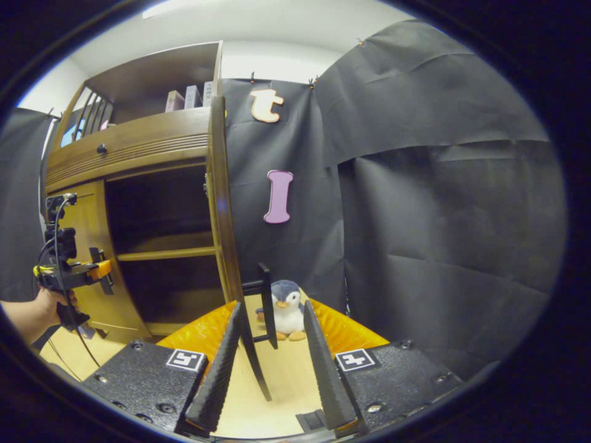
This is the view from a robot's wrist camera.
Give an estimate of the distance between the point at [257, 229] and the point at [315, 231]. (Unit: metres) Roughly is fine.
0.32

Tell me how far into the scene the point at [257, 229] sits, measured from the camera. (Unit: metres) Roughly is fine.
0.99

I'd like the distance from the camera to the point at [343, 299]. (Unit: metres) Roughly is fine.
1.09

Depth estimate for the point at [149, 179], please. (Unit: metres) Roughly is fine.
0.41

